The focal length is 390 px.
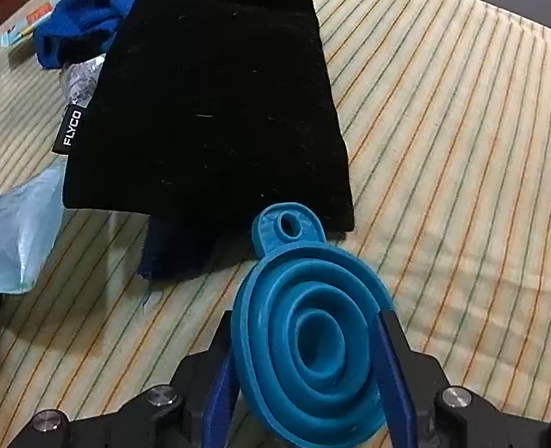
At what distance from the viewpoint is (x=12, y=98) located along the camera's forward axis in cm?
21.3

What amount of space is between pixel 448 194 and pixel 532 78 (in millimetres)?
109

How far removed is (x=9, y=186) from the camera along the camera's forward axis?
17.9cm

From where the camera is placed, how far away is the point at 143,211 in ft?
0.40

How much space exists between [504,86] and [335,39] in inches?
3.88

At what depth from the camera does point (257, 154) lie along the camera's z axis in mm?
135

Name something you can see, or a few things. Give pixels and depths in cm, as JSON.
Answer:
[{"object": "black velvet FLYCO pouch", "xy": [216, 96], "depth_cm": 13.8}, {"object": "blue collapsible silicone funnel", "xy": [312, 351], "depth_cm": 11.1}, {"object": "cotton pouch", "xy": [0, 230], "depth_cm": 13.2}]

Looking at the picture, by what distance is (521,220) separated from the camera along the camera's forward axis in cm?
14.5

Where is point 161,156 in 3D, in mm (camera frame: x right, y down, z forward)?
(-38, -22, 126)

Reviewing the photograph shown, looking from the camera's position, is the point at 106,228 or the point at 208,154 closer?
the point at 208,154

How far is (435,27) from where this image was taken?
20.3 cm

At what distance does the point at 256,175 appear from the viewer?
5.30 inches

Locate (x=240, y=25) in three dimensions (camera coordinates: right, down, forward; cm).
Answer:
(-1.7, -8.9, 16.1)

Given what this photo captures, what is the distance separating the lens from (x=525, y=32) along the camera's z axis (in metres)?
0.20

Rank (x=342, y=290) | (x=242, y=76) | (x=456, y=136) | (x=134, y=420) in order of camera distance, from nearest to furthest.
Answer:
(x=134, y=420) → (x=342, y=290) → (x=242, y=76) → (x=456, y=136)

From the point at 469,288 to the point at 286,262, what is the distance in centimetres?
7.4

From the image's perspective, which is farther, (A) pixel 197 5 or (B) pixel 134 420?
(A) pixel 197 5

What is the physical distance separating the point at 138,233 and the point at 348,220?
0.09 m
